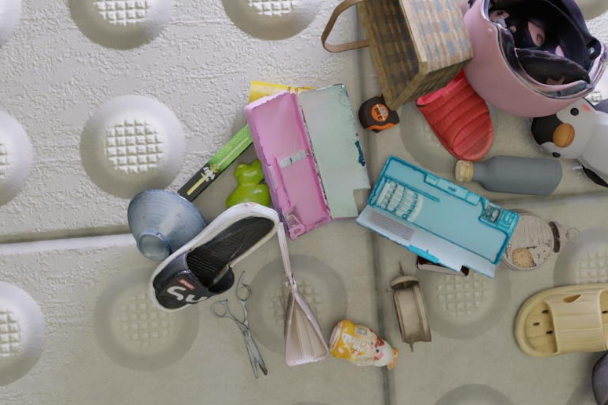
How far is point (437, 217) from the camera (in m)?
1.09
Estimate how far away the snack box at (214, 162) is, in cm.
112.6
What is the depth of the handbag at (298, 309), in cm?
109.0
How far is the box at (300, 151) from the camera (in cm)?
111.3
